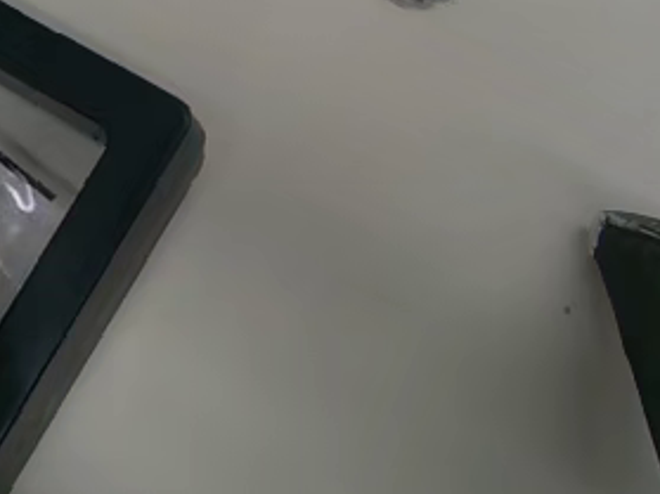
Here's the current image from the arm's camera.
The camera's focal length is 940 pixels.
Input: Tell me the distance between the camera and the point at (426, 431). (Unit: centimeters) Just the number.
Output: 10.6
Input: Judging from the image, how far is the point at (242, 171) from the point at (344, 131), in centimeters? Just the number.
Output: 1.3
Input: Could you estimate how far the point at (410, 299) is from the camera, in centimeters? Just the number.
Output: 10.9
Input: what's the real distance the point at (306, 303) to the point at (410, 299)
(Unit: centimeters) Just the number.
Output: 1.2
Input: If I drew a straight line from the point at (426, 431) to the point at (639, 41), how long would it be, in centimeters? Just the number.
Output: 5.2
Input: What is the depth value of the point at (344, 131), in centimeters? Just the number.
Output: 11.3
